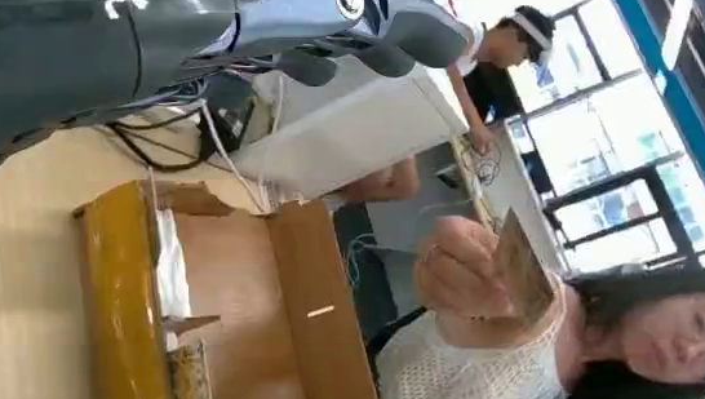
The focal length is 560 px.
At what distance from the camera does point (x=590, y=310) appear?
Roughly 97.1 centimeters

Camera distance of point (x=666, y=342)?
Roughly 87.5 centimeters

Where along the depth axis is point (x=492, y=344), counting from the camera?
Roughly 90.4 centimeters

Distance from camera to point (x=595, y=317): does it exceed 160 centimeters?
Nope

